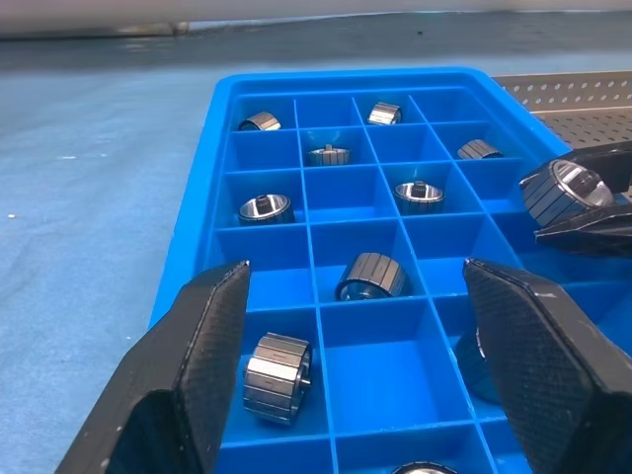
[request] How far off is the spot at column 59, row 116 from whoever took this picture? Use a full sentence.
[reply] Seen from the camera, the spot at column 59, row 116 lies at a depth of 41.8 cm.
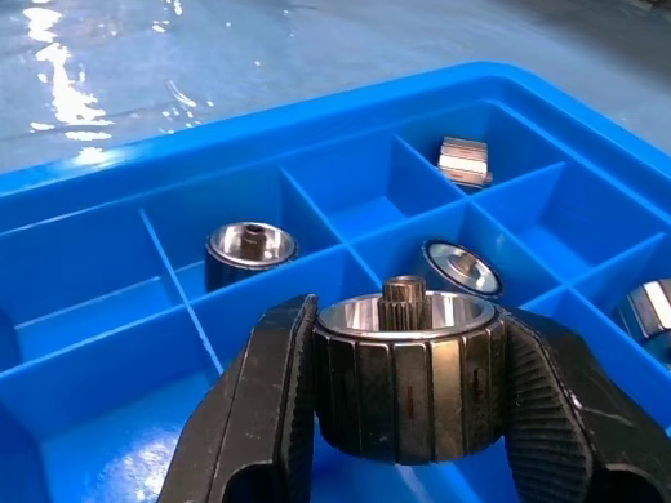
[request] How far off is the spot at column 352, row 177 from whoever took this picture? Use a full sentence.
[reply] Seen from the camera, the spot at column 352, row 177 lies at a depth of 22.5 cm.
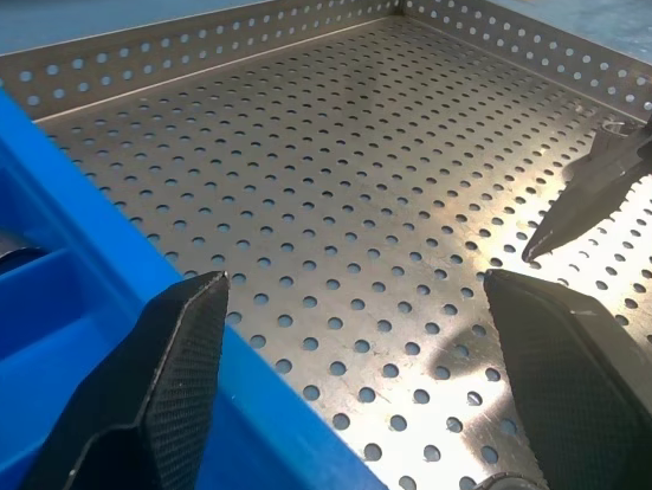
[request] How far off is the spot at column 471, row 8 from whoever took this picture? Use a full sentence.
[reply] Seen from the camera, the spot at column 471, row 8 lies at a depth of 42.8 cm.
